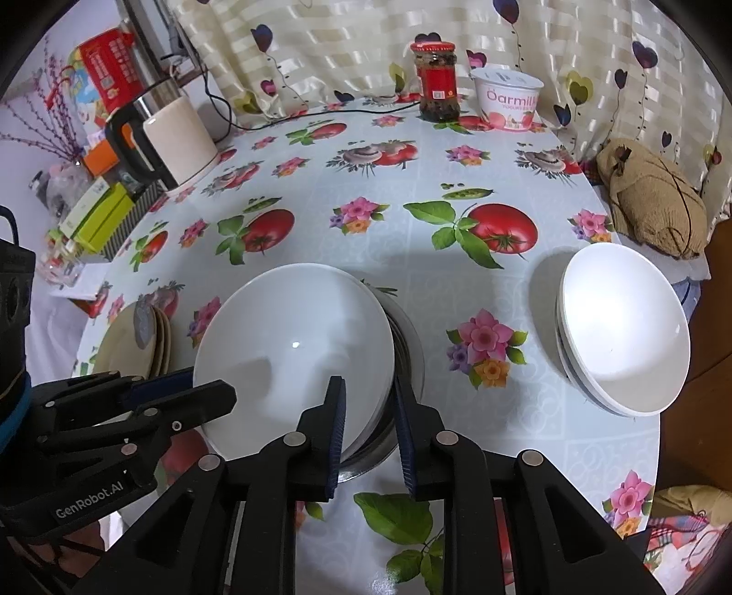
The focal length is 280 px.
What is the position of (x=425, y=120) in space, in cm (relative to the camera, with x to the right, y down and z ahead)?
(9.7, -30.8, 37.0)

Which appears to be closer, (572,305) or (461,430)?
(572,305)

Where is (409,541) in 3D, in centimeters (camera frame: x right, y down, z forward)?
(2.7, 13.9, 12.7)

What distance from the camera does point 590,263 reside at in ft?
0.43

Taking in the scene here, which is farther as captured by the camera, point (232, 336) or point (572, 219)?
point (572, 219)

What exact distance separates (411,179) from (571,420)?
27.6 cm

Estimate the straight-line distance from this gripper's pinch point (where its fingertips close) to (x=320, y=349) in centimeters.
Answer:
5.7

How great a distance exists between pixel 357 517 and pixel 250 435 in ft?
0.27

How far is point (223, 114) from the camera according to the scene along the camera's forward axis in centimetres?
48.2

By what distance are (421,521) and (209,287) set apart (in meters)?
0.29

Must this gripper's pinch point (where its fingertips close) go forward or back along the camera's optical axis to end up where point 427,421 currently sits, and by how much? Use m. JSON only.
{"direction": "back", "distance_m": 0.041}

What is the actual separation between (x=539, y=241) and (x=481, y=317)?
100mm

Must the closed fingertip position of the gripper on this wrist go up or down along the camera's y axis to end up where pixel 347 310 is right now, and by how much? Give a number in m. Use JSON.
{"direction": "up", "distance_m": 0.037}

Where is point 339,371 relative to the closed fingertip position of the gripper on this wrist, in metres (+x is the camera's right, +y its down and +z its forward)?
(-0.016, -0.001, 0.037)

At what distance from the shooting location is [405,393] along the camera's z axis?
10.5 centimetres

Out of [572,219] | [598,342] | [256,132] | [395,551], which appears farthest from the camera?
[256,132]

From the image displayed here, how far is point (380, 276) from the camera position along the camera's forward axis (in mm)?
227

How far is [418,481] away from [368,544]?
0.387 ft

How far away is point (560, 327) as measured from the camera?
0.12 metres

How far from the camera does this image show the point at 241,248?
0.29 m

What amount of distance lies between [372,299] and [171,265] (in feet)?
1.06

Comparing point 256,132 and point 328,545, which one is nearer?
point 328,545

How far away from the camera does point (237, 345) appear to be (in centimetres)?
16.2

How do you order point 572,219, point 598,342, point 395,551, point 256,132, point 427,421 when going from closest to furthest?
1. point 427,421
2. point 395,551
3. point 598,342
4. point 572,219
5. point 256,132

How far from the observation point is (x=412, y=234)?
243 millimetres

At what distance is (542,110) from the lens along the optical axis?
0.34m

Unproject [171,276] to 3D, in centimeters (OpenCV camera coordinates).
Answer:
(-25.0, -4.5, 30.0)
